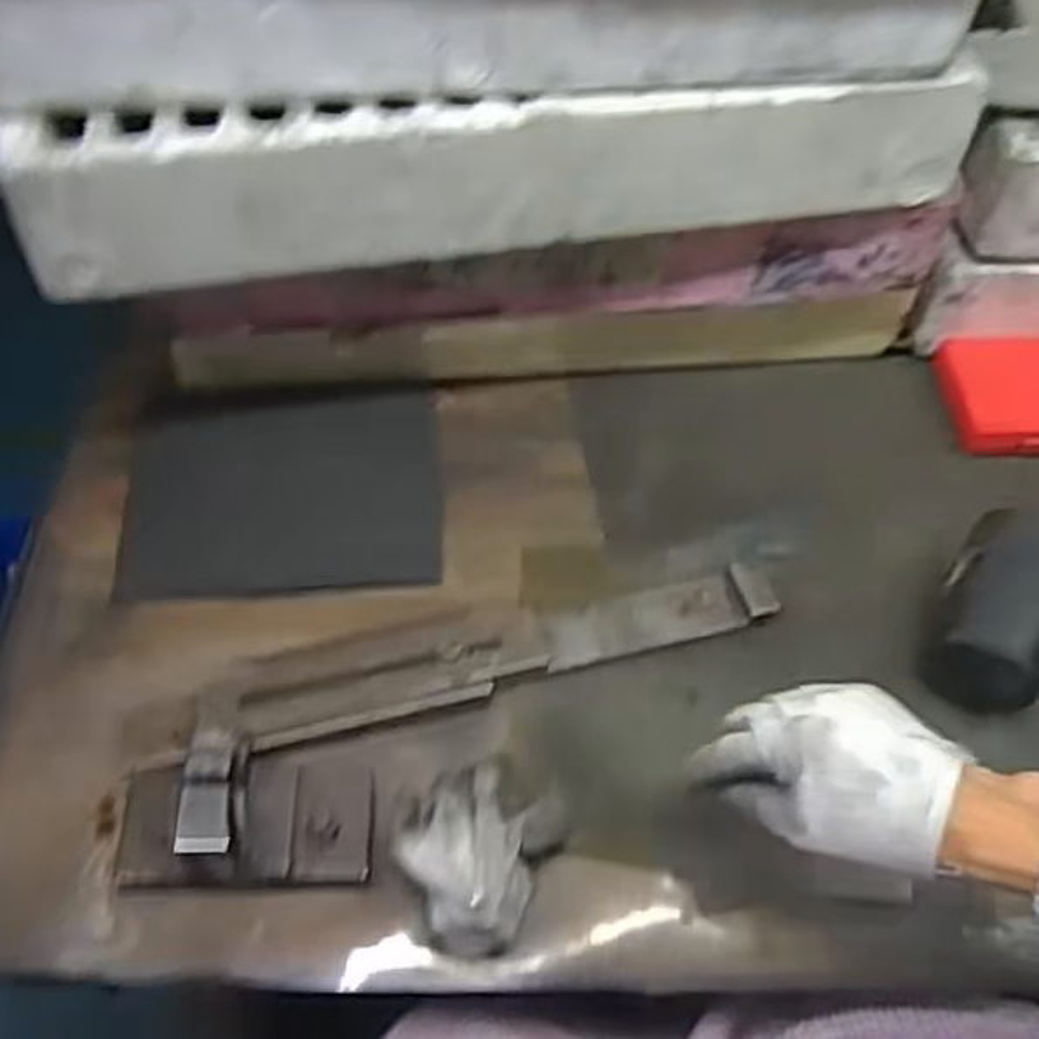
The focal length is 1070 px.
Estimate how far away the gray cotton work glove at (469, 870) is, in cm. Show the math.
Edges: (511, 767), (428, 936)
Physical size ≈ 9.6 cm
Apparent size = √((511 − 428)² + (936 − 767)²) = 188 px
Depth = focal length × physical size ÷ apparent size = 1070 × 9.6 ÷ 188 = 54.6 cm
